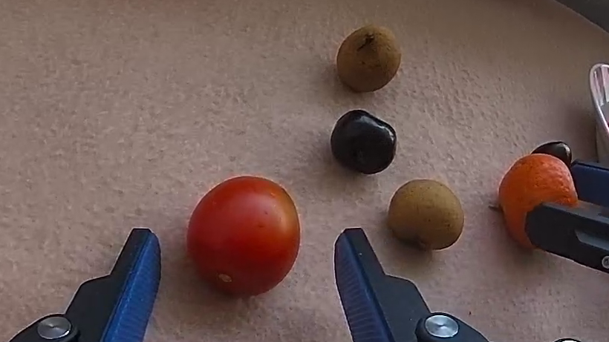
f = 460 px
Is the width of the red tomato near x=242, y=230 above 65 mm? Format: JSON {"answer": false}
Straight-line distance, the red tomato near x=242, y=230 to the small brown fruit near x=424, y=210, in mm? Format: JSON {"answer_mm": 69}
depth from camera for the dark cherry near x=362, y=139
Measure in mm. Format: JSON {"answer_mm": 159}
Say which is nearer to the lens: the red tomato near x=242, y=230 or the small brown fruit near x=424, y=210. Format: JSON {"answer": "red tomato"}
